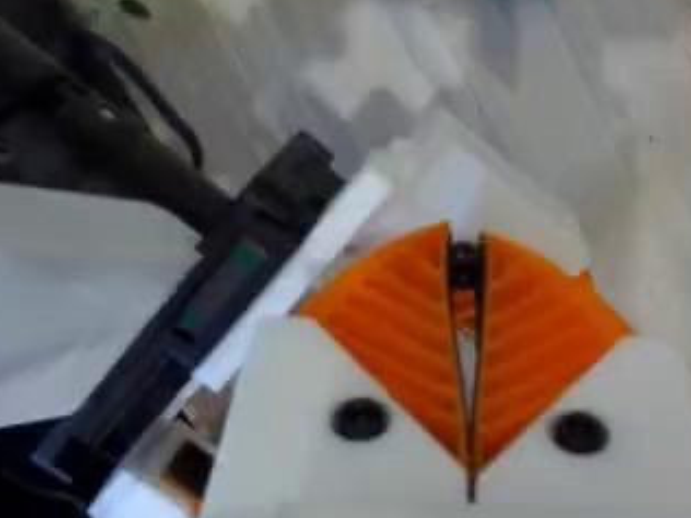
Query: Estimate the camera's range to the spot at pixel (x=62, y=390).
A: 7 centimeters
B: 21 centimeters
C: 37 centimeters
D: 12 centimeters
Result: B
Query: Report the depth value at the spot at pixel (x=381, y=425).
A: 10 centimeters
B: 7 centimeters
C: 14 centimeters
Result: C
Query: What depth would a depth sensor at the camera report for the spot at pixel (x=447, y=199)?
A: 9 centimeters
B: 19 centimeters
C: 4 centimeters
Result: B
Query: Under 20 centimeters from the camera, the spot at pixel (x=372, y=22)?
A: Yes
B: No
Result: B
